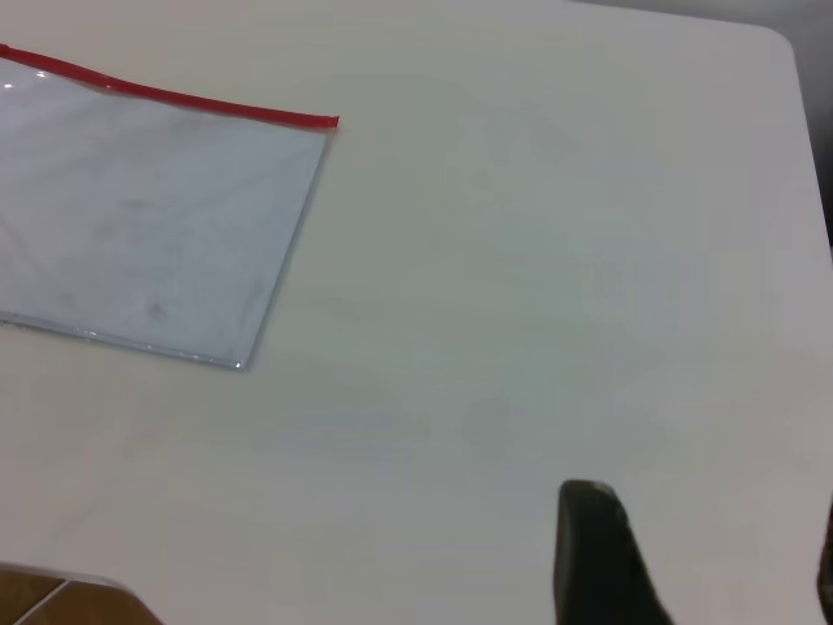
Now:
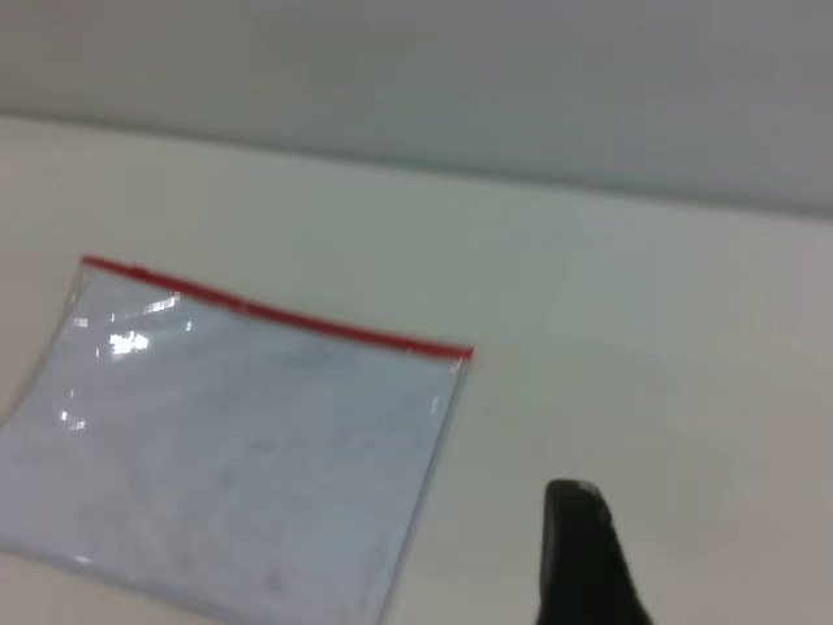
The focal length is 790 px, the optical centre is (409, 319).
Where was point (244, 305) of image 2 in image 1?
[111, 82]
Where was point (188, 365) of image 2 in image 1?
[56, 134]
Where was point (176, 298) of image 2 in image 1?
[41, 74]
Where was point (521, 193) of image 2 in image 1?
out of view
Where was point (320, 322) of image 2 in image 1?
[189, 97]
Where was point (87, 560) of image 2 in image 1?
out of view
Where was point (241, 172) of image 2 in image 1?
out of view
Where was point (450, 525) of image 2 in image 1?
[319, 261]
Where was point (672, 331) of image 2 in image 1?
[517, 107]
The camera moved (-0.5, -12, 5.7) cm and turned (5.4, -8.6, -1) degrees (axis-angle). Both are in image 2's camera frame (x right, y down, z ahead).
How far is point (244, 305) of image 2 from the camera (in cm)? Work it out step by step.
Same point in image 1: (111, 82)
Lens distortion: small
With the camera's turn undone = (111, 82) rotated by (-5.4, 8.6, 1) degrees = (249, 166)
Shift in y = 166 - 305 = -139 px
Pixels from centre = 166 - 319 = -153 px
Depth = (focal length * move down - pixels from centre * move ahead) / shift = (790 * (-12) - (-153) * 5.7) / (-139) = (-9480 - (-872.1)) / (-139) = -8607.9 / (-139) = 61.9 cm
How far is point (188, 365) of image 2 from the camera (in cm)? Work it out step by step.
Same point in image 1: (56, 134)
Lens distortion: small
With the camera's turn undone = (56, 134) rotated by (-5.4, 8.6, 1) degrees = (197, 214)
Shift in y = 214 - 365 = -151 px
Pixels from centre = 214 - 319 = -105 px
Depth = (focal length * move down - pixels from centre * move ahead) / shift = (790 * (-12) - (-105) * 5.7) / (-151) = (-9480 - (-598.5)) / (-151) = -8881.5 / (-151) = 58.8 cm
